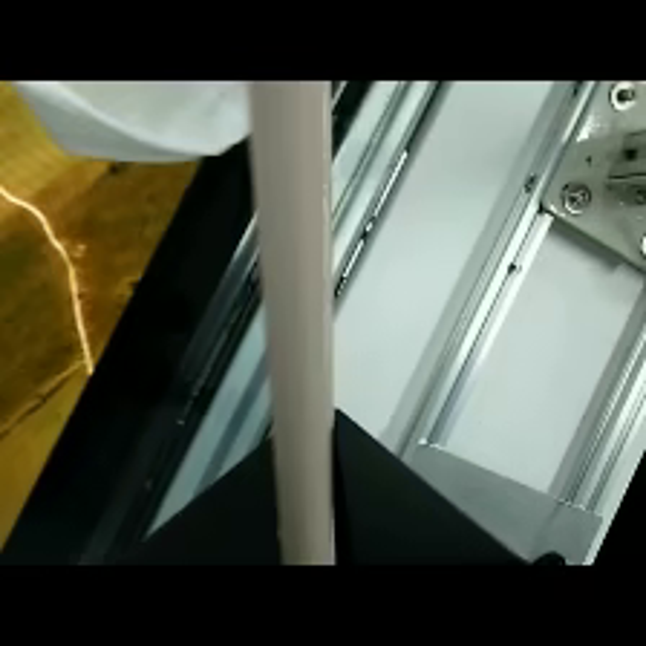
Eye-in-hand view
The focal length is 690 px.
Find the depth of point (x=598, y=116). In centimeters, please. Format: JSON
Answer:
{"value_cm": 41.2}
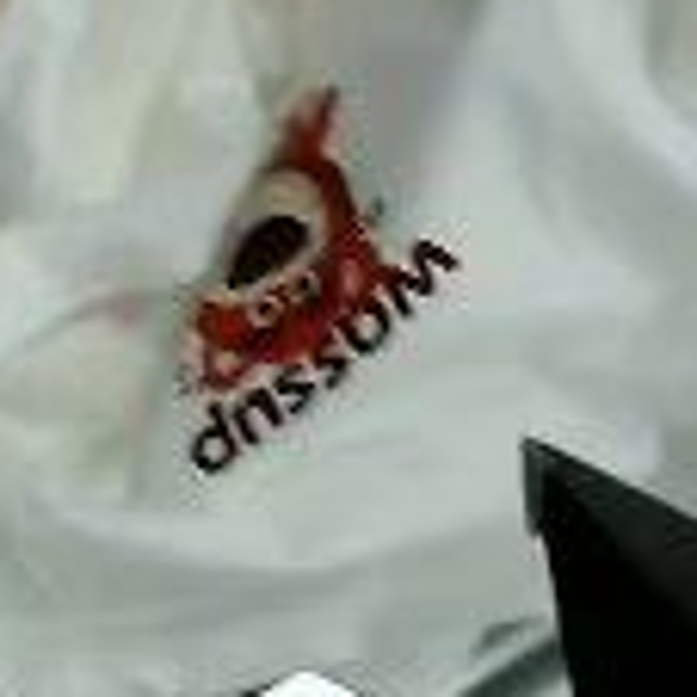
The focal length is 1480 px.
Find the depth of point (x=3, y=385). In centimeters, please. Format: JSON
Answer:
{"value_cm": 38.5}
